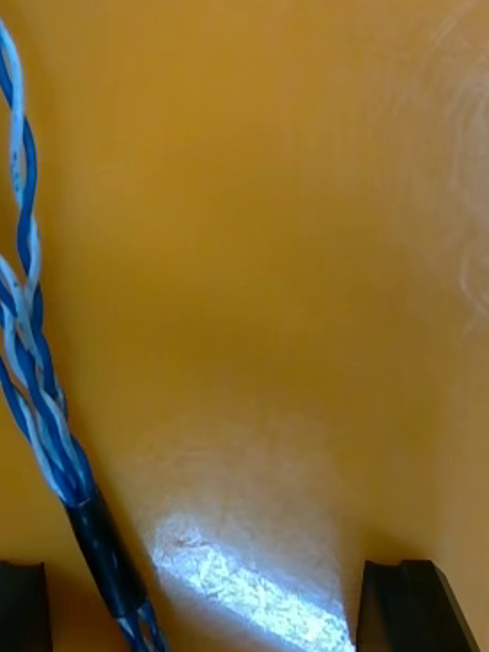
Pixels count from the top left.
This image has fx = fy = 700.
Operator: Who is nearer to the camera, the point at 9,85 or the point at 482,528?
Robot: The point at 9,85
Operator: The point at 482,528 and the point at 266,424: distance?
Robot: About 35 millimetres
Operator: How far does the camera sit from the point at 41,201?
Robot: About 76 millimetres
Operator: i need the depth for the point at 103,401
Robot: About 89 millimetres
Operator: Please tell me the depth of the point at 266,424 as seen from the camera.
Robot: About 92 millimetres
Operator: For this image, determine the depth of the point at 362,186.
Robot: About 79 millimetres
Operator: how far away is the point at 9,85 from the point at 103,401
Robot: About 40 millimetres
